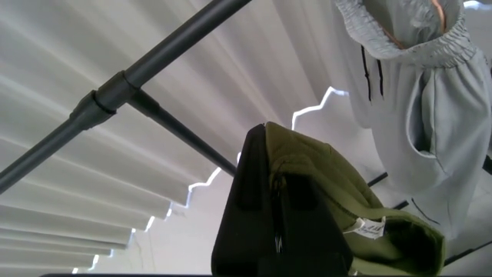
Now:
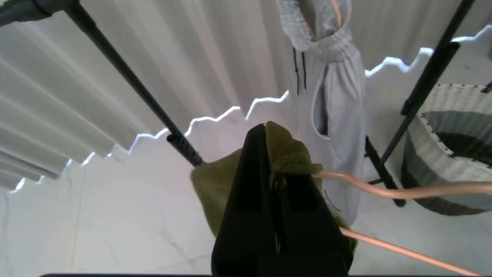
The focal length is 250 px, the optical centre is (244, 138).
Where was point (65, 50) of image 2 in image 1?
[108, 127]
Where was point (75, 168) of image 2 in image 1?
[140, 234]
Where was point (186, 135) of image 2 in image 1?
hidden
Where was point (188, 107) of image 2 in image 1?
[232, 143]
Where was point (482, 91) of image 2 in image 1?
out of view
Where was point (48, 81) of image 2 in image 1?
[99, 161]
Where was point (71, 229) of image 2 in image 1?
out of view
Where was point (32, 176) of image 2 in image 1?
[104, 251]
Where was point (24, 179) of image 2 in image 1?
[97, 256]
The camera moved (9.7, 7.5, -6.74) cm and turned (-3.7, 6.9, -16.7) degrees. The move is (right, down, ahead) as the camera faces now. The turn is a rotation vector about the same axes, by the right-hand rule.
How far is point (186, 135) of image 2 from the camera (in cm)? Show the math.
Same point in image 1: hidden, so can't triangulate
Depth by eye ≈ 156.8 cm
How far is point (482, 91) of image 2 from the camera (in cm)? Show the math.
Same point in image 1: out of view, so can't triangulate
Depth by eye ≈ 83.6 cm
